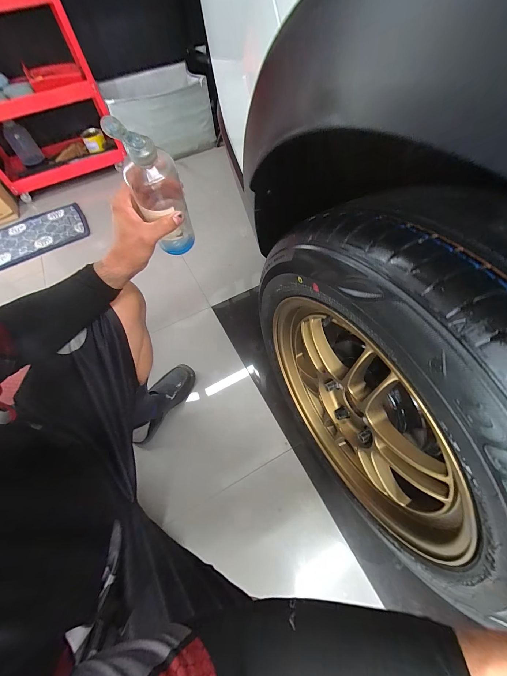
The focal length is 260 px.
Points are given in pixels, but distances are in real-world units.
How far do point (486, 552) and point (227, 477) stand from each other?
1.944 feet

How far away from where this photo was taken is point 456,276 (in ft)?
0.699

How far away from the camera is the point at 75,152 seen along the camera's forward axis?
180.6 cm

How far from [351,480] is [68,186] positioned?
2.272 m

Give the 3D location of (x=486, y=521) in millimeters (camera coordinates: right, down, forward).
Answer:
(221, 174, 247)

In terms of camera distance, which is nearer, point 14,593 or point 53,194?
point 14,593

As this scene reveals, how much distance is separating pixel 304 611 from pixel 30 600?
264 millimetres

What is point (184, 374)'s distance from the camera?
2.879ft

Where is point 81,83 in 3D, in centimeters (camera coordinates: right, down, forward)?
(-93.3, -137.6, 140.9)

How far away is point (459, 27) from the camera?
0.189 meters

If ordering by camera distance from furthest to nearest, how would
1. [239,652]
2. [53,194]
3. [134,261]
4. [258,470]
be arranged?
1. [53,194]
2. [258,470]
3. [134,261]
4. [239,652]

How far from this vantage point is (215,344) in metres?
1.017

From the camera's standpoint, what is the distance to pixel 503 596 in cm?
26.2

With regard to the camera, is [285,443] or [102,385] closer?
[102,385]

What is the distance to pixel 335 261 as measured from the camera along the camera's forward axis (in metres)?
0.293

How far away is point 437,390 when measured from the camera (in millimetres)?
225

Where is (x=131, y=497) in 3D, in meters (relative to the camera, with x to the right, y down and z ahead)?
(-0.204, 0.266, 0.435)

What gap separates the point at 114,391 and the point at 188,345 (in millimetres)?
569

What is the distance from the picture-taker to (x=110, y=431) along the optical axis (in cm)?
45.8

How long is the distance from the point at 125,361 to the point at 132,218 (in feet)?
0.830

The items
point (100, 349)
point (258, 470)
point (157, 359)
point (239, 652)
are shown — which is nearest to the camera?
point (239, 652)

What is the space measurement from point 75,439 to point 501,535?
0.554 meters

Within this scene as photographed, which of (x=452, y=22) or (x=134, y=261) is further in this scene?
(x=134, y=261)
